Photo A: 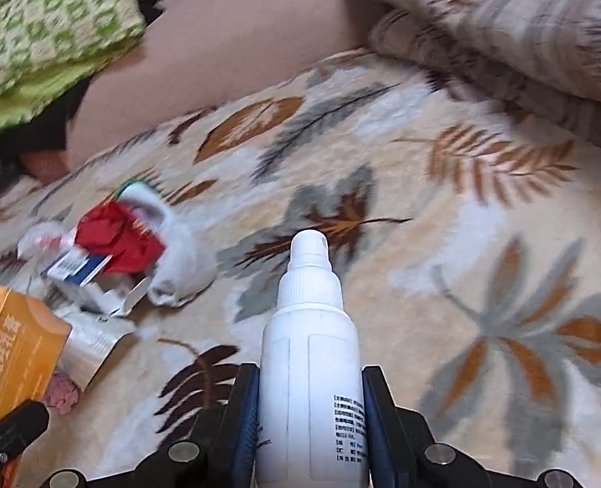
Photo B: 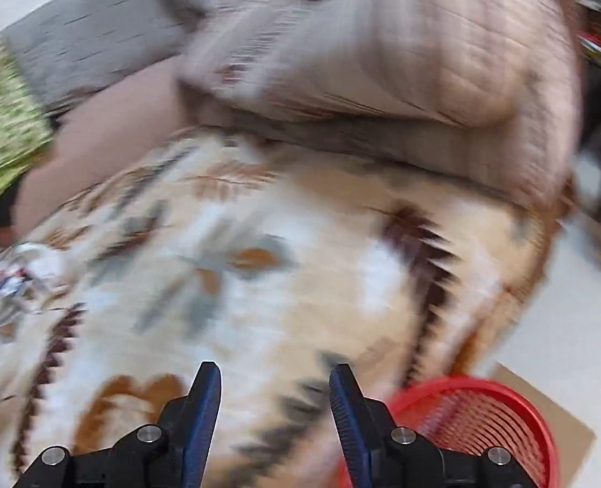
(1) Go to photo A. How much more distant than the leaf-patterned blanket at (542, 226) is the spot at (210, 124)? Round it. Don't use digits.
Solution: Twenty-eight centimetres
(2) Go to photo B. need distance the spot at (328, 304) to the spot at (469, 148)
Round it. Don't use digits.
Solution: Twenty-two centimetres
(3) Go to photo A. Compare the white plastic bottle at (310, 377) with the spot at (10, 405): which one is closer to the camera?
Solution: The white plastic bottle at (310, 377)
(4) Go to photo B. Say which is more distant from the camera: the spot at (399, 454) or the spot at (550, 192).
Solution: The spot at (550, 192)
